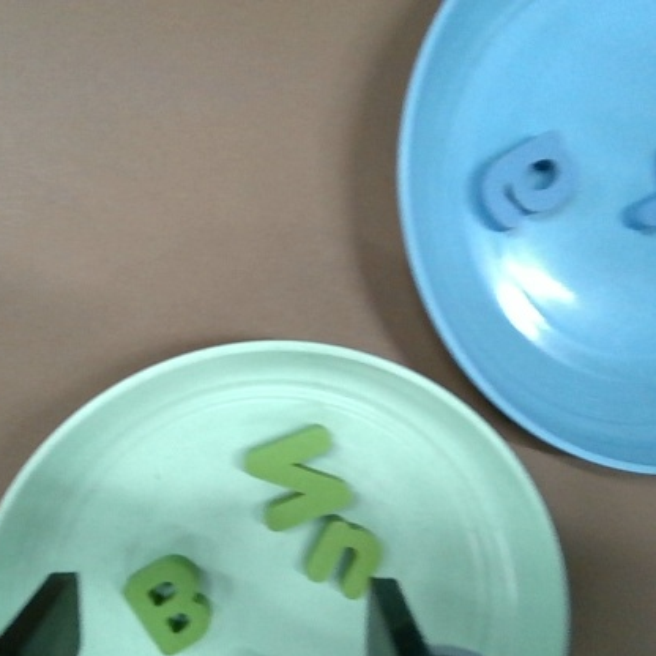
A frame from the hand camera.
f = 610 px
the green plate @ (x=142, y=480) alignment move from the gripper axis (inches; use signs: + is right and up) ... -1.2, 1.0
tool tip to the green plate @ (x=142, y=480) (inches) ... 2.5
